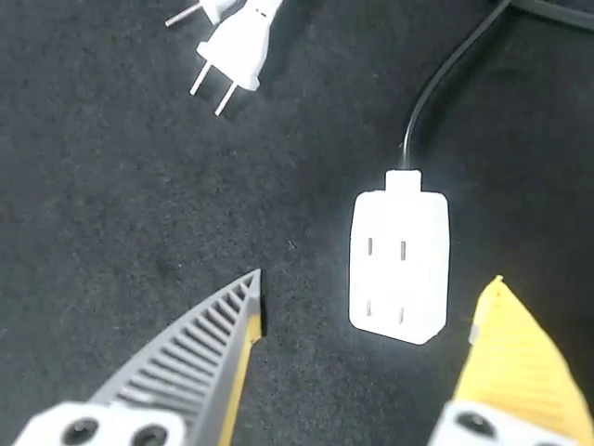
the loose plug at [237, 51] camera range (millimeters) = 150
depth of the socket block at [399, 269] (millimeters) = 143
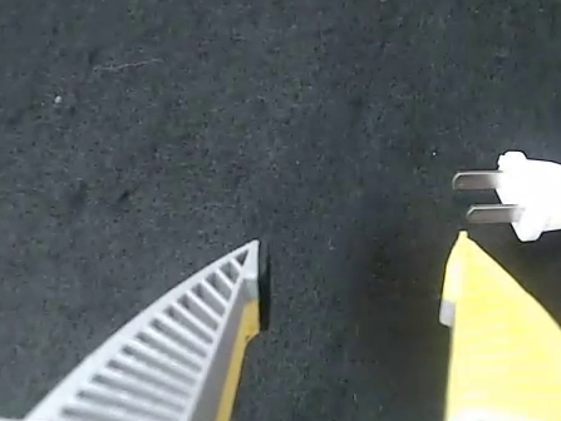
the white two-prong plug at [552, 197] camera range (millimeters) = 147
depth of the surface at [200, 353] (millimeters) = 94
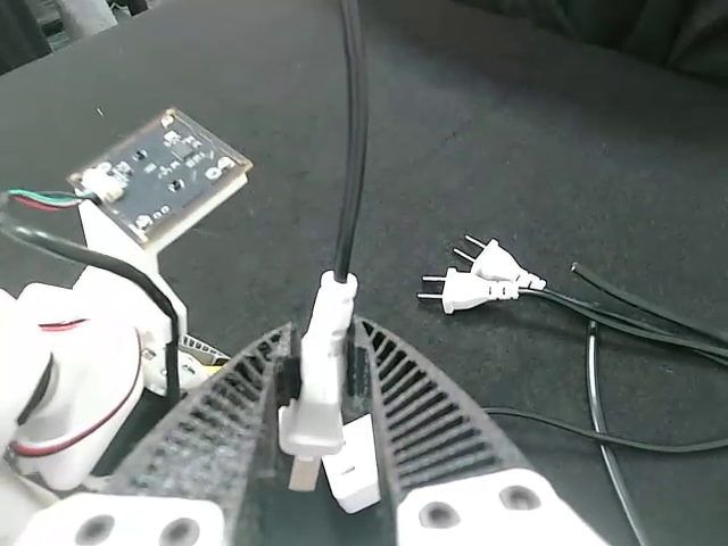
the surface at [526, 117] camera range (millimeters) = 384
depth of the white socket at [354, 481] (millimeters) = 212
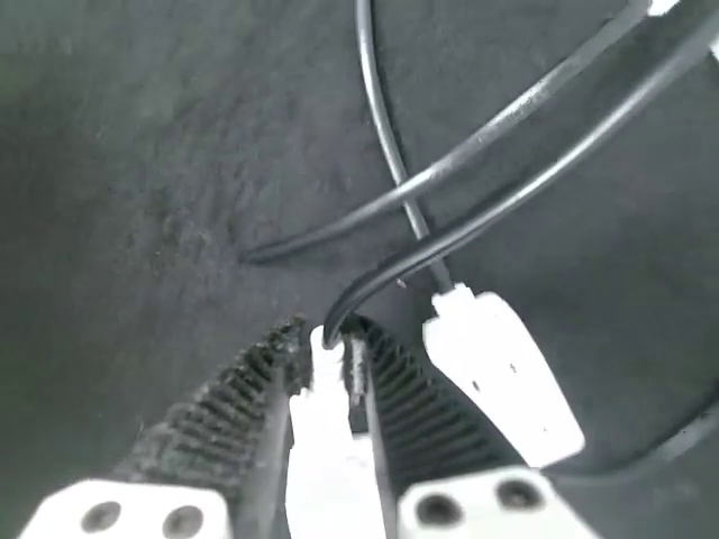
the surface at [29, 414] camera range (millimeters) = 179
depth of the corded socket at [320, 438] (millimeters) = 135
